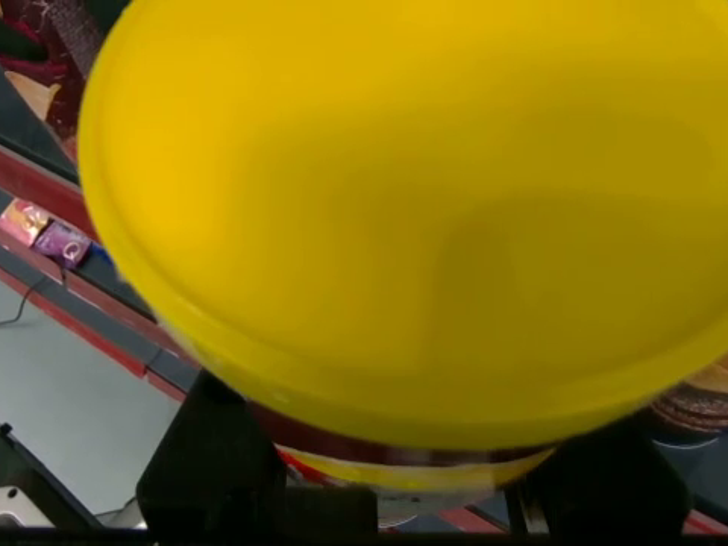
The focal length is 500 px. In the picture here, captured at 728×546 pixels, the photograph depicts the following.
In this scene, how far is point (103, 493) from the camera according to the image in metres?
1.100

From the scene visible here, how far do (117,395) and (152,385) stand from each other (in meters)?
0.093

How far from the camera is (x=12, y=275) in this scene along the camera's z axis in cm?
132.5

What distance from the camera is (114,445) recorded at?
115.1cm

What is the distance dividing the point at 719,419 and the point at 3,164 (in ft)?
1.703

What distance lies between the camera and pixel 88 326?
1.243 metres

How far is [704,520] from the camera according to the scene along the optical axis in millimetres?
243

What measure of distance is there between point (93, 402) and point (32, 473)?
882 millimetres

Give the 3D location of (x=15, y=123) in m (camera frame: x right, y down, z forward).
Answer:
(-0.308, -0.132, 0.428)

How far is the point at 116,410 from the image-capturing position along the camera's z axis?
1.188 m

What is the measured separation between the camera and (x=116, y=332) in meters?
1.225

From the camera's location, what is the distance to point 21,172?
406 millimetres

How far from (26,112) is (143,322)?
16.38 inches

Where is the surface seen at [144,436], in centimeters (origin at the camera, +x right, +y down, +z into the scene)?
(-51.7, 38.6, 115.4)

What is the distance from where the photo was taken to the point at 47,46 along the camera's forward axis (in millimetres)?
265

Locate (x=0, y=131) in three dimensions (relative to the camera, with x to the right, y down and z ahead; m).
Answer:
(-0.318, -0.124, 0.424)
